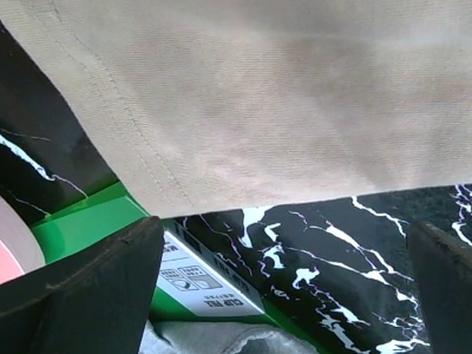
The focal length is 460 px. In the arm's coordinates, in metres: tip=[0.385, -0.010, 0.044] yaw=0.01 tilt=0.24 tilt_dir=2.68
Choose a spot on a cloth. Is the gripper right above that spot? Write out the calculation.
Cloth: pixel (254, 43)
Going straight down, the gripper lands at: (299, 180)
Gap right in the picture ≈ -0.015 m
Gap up in the picture ≈ 0.051 m
Picture right, in the arm's axes = (cos(yaw), sin(yaw)) = (cos(0.01), sin(0.01)) = (1.000, 0.010)
Picture up, in the arm's axes = (-sin(yaw), cos(yaw)) = (-0.010, 1.000)
Move = gap right × picture right + gap up × picture up = -0.015 × (1.000, 0.010) + 0.051 × (-0.010, 1.000) = (-0.016, 0.051) m
Goal = tip + move = (0.385, -0.010) + (-0.016, 0.051) = (0.369, 0.041) m
Length of the move = √((-0.016)² + 0.051²) = 0.053 m
Lined up (within 0.02 m)? 0.053 ≥ 0.02, so no
